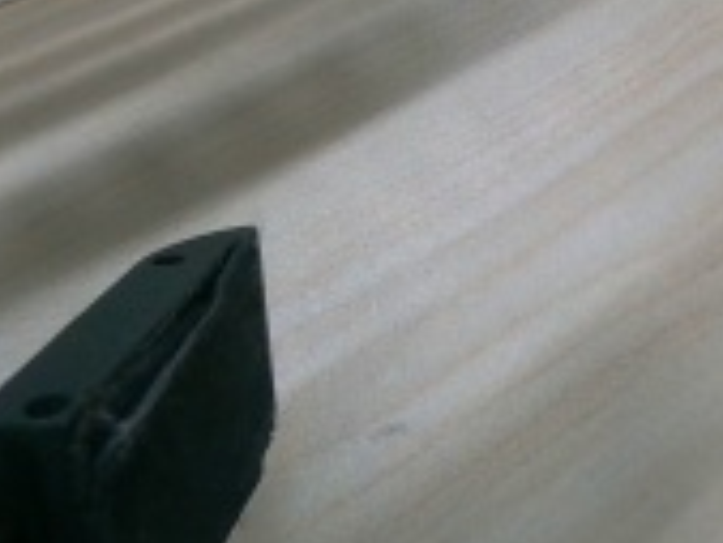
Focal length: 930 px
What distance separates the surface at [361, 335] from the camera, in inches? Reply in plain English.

5.0 in or so.

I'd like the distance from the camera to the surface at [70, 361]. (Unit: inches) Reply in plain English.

The camera is 2.9 in from the surface at [70, 361].

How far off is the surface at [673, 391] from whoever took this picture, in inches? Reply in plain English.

The surface at [673, 391] sits about 5.0 in away.

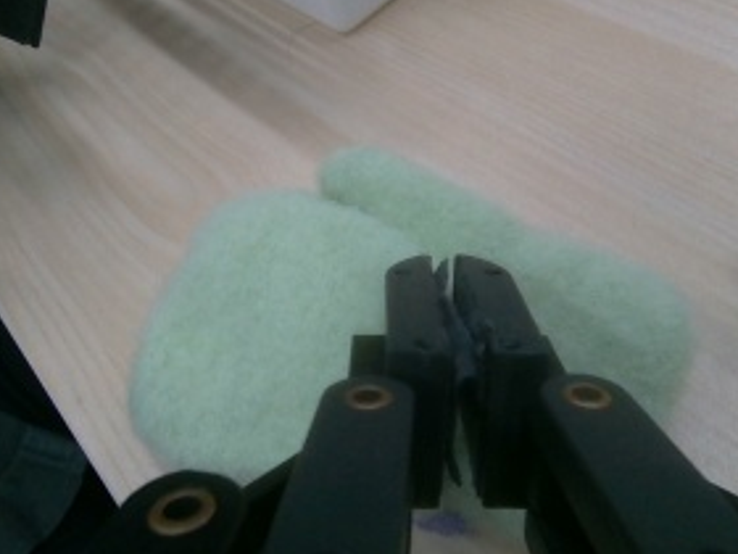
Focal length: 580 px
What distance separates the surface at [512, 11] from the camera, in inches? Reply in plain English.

7.1 in or so.

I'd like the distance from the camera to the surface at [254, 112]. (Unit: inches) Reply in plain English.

The camera is 7.5 in from the surface at [254, 112].

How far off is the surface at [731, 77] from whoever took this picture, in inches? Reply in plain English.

The surface at [731, 77] sits about 5.9 in away.

